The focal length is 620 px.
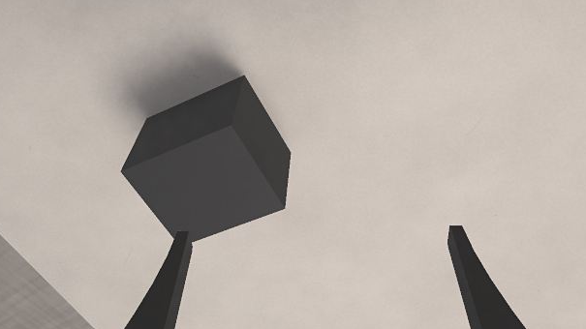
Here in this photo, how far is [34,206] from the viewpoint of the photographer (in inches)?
9.93

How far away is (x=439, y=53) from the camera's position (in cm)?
20.4

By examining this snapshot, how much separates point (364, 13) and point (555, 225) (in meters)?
0.12

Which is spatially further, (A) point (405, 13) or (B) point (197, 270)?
(B) point (197, 270)

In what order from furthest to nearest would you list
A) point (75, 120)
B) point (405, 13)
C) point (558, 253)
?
point (558, 253), point (75, 120), point (405, 13)

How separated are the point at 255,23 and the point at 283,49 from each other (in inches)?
0.50

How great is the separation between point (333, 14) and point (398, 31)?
0.02 m

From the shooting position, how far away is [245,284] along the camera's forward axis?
27.1cm

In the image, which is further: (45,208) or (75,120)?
(45,208)

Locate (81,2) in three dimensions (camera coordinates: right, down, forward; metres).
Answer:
(-0.068, -0.053, 0.201)

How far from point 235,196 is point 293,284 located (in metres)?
0.08

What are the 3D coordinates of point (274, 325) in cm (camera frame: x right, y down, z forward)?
(-0.8, 7.4, 28.5)

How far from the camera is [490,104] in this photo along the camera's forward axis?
0.21 meters

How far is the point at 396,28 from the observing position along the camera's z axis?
20.0 cm

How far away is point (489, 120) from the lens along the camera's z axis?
21.8cm

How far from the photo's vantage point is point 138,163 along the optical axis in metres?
0.20

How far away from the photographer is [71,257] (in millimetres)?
268
